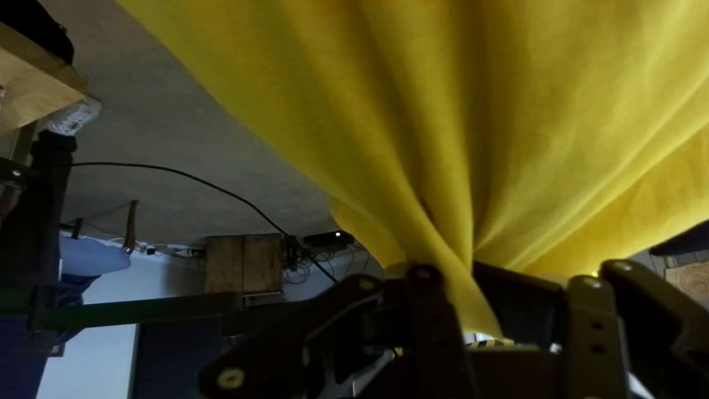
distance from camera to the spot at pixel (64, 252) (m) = 2.1
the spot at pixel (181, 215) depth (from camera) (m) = 2.7
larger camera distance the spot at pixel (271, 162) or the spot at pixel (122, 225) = spot at pixel (122, 225)
